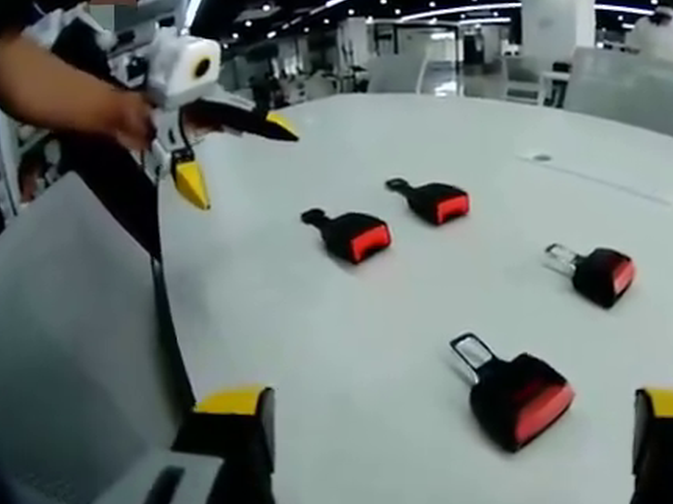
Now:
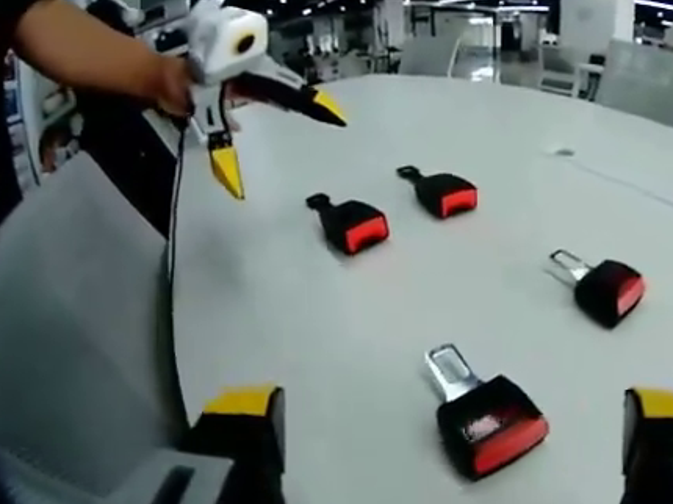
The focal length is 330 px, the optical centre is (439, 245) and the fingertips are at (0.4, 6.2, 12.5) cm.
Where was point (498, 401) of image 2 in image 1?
[525, 376]
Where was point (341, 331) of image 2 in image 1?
[359, 332]
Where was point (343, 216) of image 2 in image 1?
[343, 228]
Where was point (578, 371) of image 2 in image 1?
[586, 347]
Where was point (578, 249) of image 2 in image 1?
[568, 242]
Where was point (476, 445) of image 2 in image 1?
[513, 418]
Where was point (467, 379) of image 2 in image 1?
[490, 362]
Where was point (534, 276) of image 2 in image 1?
[532, 268]
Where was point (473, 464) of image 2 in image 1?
[513, 435]
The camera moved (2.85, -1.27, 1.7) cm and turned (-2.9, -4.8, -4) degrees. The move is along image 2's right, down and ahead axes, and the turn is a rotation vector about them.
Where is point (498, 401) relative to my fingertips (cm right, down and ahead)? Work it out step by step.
In image 1: (525, 376)
Lens distortion: significant, but it mostly cancels in the depth
Corrected for the turn = (525, 376) rotated by (2.9, 4.8, 4) degrees = (544, 367)
Disparity in x = 544 - 498 = 46 px
Pixels from centre = 544 - 439 = 105 px
Depth = (focal length × move right - pixels from centre × move ahead) / disparity = (330 × 2.85 - 105 × 1.7) / 46 = (940.5 - 178.5) / 46 = 762 / 46 = 16.6 cm
Right of the camera ≈ 3.3 cm
Down from the camera ≈ 8.6 cm
Offset = (right, down, depth) - fingertips = (3.3, 8.6, 16.6) - (0.4, 6.2, 12.5) = (2.9, 2.4, 4.1) cm
Would the fingertips close on that exact spot? no
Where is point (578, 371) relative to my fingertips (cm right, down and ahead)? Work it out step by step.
In image 1: (586, 347)
Lens distortion: significant, but it mostly cancels in the depth
Corrected for the turn = (586, 347) rotated by (2.9, 4.8, 4) degrees = (611, 344)
Disparity in x = 611 - 578 = 33 px
Pixels from centre = 611 - 439 = 172 px
Depth = (focal length × move right - pixels from centre × move ahead) / disparity = (330 × 2.85 - 172 × 1.7) / 33 = (940.5 - 292.4) / 33 = 648.1 / 33 = 19.6 cm
Right of the camera ≈ 9.3 cm
Down from the camera ≈ 8.5 cm
Offset = (right, down, depth) - fingertips = (9.3, 8.5, 19.6) - (0.4, 6.2, 12.5) = (8.9, 2.3, 7.1) cm
Would the fingertips close on that exact spot? no
